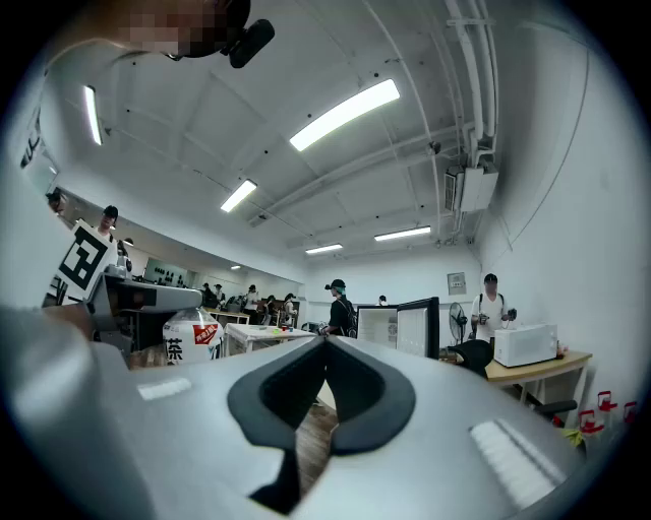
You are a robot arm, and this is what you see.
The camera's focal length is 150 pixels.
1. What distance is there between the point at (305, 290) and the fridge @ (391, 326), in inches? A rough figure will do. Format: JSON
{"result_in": 194}
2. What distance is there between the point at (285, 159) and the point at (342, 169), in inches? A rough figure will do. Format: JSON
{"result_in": 41}
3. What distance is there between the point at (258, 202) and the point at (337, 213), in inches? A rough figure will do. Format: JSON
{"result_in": 77}
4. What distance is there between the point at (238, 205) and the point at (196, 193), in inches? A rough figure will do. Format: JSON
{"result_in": 46}
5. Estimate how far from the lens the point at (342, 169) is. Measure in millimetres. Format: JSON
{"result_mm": 2350}
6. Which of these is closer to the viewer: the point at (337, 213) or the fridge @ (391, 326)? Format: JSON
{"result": "fridge @ (391, 326)"}
